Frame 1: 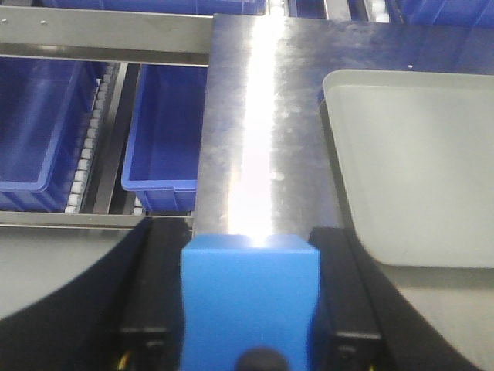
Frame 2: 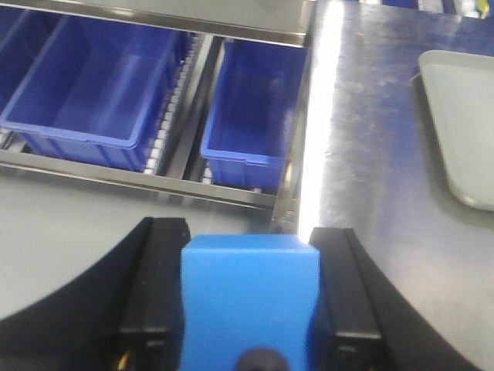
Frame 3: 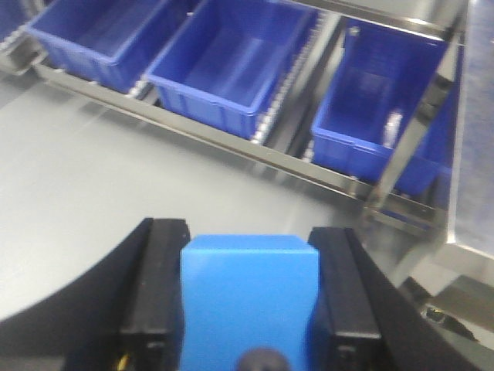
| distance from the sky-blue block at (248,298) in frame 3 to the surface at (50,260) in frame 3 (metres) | 1.244 |
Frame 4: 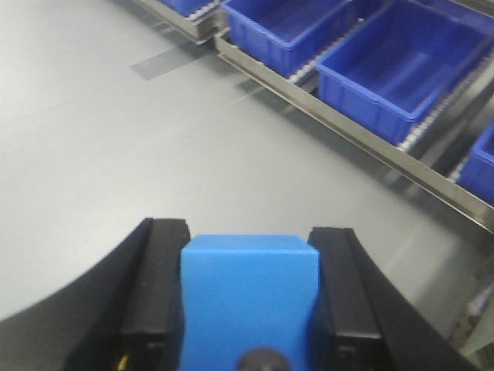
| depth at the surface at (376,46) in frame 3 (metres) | 1.092 |
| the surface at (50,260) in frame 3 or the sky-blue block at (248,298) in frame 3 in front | sky-blue block at (248,298) in frame 3 |
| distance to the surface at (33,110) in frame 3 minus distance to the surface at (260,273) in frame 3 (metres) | 1.379 |
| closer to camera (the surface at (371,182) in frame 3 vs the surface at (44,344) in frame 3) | surface at (44,344) in frame 3 |
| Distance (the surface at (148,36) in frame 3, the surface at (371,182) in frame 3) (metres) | 0.764 |
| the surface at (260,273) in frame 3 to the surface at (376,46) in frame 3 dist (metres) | 1.131 |
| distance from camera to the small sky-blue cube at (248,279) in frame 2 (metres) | 0.091 |
